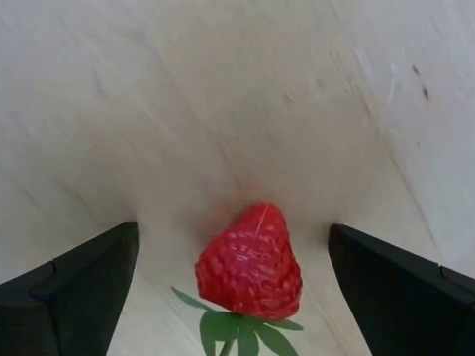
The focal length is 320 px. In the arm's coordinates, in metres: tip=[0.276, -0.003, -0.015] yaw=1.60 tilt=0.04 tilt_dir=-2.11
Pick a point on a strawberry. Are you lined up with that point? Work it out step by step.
Strawberry: at (248, 262)
Going straight down, the gripper lands at: (232, 237)
Gap right in the image ≈ 0.004 m
Gap up in the image ≈ 0.002 m
Image right, in the arm's axes = (cos(yaw), sin(yaw)) = (cos(1.60), sin(1.60)) = (-0.029, 1.000)
Image up, in the arm's axes = (-sin(yaw), cos(yaw)) = (-1.000, -0.029)
Move = gap right × image right + gap up × image up = 0.004 × (-0.029, 1.000) + 0.002 × (-1.000, -0.029) = (-0.002, 0.004) m
New position = tip + move = (0.276, -0.003) + (-0.002, 0.004) = (0.274, 0.001) m
Length of the move = √((-0.002)² + 0.004²) = 0.004 m
Lined up (within 0.02 m)? 0.004 < 0.02, so yes
